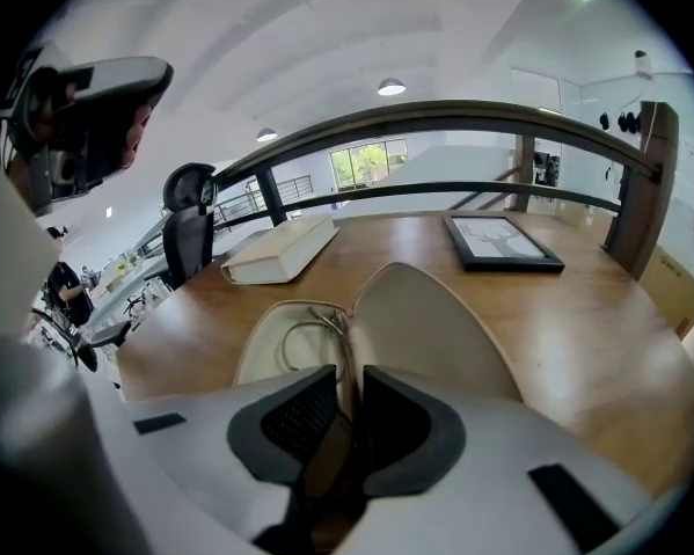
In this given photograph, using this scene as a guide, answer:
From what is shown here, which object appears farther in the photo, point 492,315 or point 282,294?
point 282,294

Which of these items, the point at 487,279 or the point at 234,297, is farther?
the point at 234,297

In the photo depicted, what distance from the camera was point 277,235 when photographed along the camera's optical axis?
0.33 meters

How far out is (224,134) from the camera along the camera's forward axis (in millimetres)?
3349

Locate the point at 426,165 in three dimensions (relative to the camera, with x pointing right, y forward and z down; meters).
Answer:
(0.807, 1.507, -1.147)

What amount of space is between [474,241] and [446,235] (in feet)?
0.19

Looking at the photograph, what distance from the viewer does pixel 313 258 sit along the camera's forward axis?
1.016 ft

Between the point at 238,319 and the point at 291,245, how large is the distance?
12.8cm

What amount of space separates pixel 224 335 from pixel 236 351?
4.4cm

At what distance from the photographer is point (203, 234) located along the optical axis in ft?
2.13

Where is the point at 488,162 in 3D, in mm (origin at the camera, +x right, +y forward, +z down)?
(1392, 1257, -1141)

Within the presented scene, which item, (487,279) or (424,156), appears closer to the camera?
(487,279)

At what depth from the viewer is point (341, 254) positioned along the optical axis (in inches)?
11.84

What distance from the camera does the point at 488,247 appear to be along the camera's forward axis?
0.21 metres

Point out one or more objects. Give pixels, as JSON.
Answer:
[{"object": "glasses", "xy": [307, 327]}, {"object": "open case", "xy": [433, 322]}]

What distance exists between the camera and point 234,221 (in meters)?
0.77

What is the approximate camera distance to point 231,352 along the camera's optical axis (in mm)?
165

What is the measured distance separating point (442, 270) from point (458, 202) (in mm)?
1853
